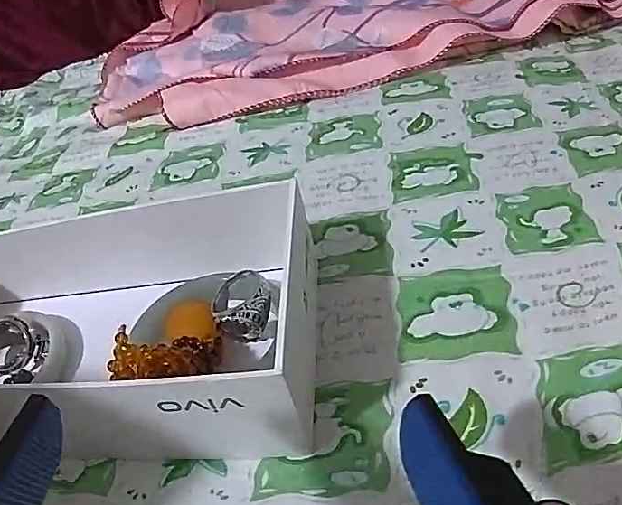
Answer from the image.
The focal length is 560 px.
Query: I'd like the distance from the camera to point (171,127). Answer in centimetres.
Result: 37.6 cm
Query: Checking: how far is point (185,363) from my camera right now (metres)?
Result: 0.179 m
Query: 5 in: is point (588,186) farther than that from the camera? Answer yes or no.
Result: yes
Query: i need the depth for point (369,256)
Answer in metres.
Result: 0.239 m
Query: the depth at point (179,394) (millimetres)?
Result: 151 mm
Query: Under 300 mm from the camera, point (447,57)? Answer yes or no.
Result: no
